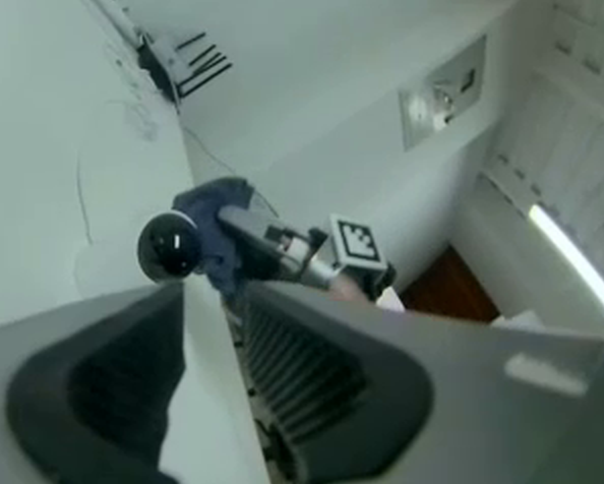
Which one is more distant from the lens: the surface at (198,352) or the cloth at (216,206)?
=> The surface at (198,352) is deeper.
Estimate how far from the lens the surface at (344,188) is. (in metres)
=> Approximately 1.71 m.
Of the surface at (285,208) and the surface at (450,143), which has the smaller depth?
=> The closer one is the surface at (285,208).
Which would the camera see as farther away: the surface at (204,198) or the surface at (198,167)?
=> The surface at (198,167).
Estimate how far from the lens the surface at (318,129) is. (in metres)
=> About 1.27 m from the camera.
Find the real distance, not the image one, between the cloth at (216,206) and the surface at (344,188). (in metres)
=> Close to 1.43 m.
